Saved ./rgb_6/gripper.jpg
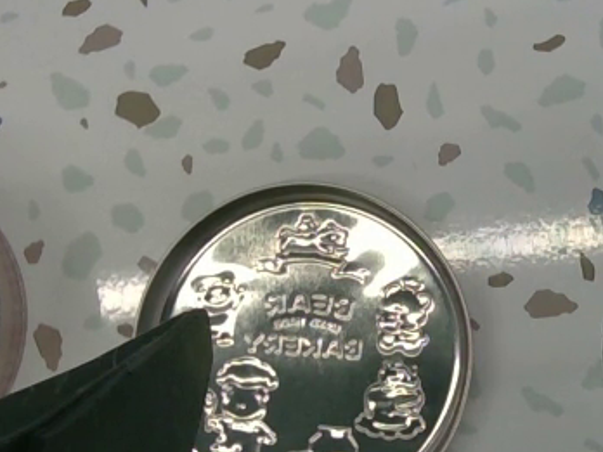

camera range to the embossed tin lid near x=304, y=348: 285 mm.
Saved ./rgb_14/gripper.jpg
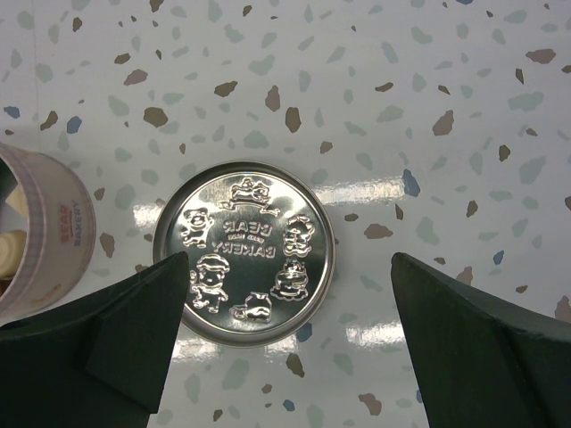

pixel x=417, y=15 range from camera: 271 mm.
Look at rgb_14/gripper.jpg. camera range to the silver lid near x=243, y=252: 271 mm.
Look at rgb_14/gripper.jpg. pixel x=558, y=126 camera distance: 260 mm.
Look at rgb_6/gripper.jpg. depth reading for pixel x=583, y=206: 270 mm.
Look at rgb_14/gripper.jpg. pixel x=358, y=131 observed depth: 271 mm.
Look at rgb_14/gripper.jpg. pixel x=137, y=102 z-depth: 286 mm.
